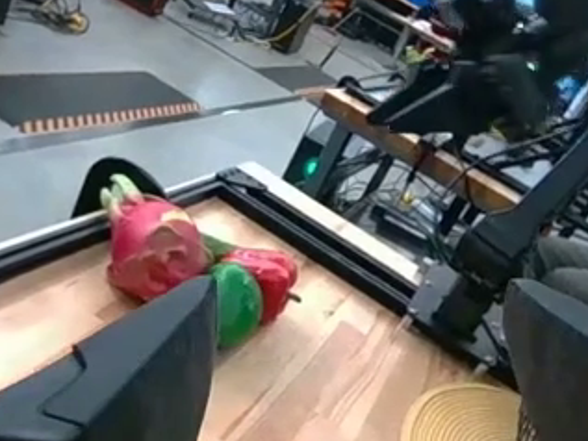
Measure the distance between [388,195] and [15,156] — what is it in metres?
1.639

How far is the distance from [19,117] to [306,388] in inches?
97.92

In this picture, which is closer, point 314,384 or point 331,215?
point 314,384

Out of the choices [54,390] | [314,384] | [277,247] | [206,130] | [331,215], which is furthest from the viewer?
[206,130]

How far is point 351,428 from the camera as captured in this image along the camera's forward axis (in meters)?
0.553

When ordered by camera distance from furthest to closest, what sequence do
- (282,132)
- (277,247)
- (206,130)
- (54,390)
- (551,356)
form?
(282,132) > (206,130) > (277,247) > (551,356) > (54,390)

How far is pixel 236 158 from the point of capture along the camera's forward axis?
3329mm

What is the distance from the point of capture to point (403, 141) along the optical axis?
5.709 feet

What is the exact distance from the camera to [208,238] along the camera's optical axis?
2.183 ft

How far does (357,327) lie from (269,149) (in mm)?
3026

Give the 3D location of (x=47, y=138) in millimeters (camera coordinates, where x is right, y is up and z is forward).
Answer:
(-1061, 357, 2619)

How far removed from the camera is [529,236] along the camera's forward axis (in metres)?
0.689

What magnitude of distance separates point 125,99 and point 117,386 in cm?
349.7

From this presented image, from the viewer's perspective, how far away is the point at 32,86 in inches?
117.86

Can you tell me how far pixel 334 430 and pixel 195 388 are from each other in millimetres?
480

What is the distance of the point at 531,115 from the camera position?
1.743ft

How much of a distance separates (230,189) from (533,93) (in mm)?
444

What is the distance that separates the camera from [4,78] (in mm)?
2939

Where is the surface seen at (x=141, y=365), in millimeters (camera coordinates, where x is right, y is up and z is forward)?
(-18, -17, 72)

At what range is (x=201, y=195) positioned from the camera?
0.807 m

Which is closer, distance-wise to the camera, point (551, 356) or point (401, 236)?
point (551, 356)

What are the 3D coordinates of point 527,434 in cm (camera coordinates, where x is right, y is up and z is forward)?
(25.5, -23.3, 64.7)

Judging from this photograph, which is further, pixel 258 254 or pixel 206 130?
pixel 206 130
